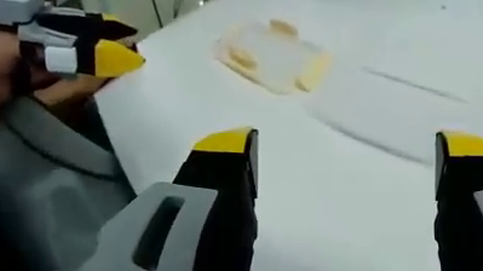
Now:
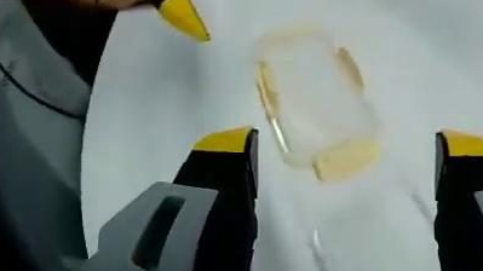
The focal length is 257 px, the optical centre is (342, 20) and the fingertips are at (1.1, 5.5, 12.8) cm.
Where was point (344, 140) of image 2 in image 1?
[305, 63]
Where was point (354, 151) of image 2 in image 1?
[314, 64]
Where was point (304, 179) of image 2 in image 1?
[293, 96]
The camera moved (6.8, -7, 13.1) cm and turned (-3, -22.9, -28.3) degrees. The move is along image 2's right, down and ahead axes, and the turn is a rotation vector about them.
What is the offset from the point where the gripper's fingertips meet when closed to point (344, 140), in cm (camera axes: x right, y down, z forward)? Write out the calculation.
Same point in image 1: (305, 63)
Lens distortion: too large to triangulate
Depth by eye ≈ 23.6 cm
Right of the camera ≈ 0.2 cm
Down from the camera ≈ 12.0 cm
From the fingertips = (right, down, depth) − fingertips = (0.2, 12.0, 23.6) − (1.1, 5.5, 12.8) = (-0.9, 6.5, 10.8) cm
Between the fingers? no
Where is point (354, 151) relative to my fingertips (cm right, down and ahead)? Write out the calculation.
Same point in image 1: (314, 64)
Lens distortion: too large to triangulate
Depth by eye ≈ 22.8 cm
Right of the camera ≈ 1.2 cm
Down from the camera ≈ 12.8 cm
From the fingertips = (right, down, depth) − fingertips = (1.2, 12.8, 22.8) − (1.1, 5.5, 12.8) = (0.1, 7.3, 10.0) cm
Between the fingers? no
